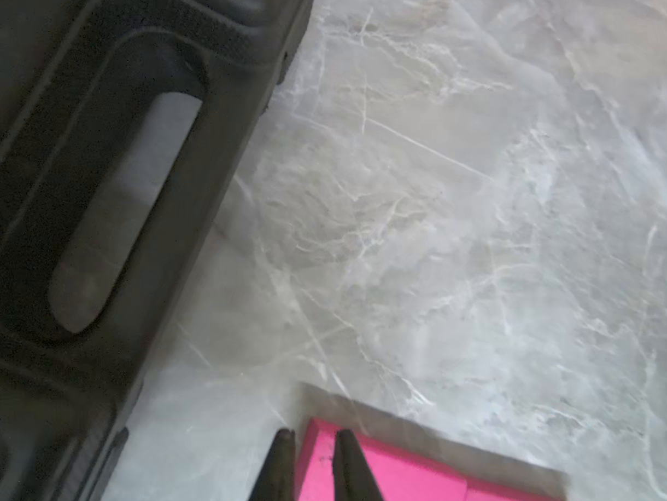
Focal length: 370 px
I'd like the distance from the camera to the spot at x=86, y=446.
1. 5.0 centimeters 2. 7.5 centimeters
2
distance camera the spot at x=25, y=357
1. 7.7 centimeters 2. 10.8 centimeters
1
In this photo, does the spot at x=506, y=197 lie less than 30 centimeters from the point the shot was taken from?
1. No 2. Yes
2
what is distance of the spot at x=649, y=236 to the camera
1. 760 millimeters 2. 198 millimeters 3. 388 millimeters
2
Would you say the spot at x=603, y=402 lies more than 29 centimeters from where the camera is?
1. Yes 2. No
2
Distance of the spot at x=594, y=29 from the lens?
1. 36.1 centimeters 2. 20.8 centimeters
2
